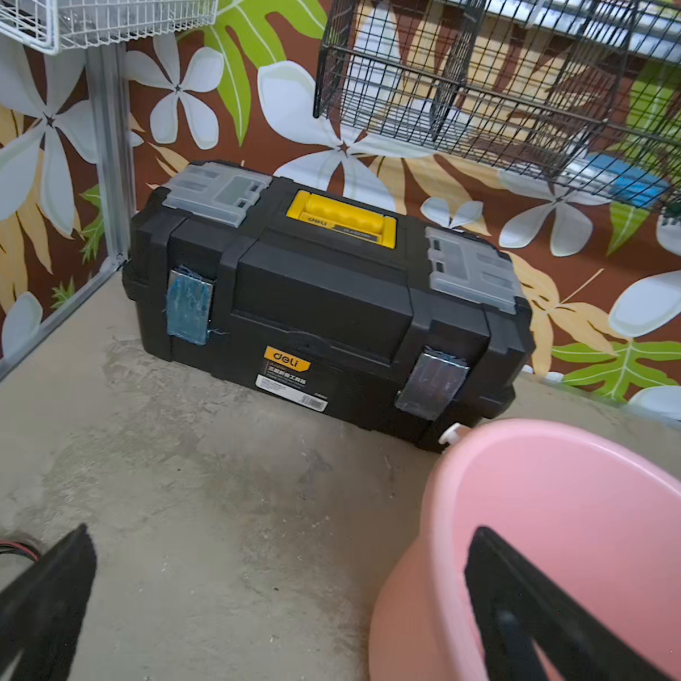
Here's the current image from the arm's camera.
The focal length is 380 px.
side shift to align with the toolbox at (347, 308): 2.3 inches right
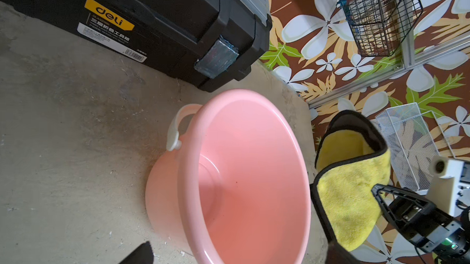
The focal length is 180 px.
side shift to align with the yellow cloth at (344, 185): 7.1 inches right
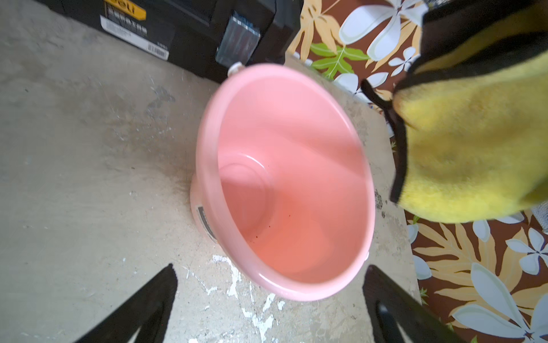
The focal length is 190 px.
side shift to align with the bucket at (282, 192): 0.7 inches right
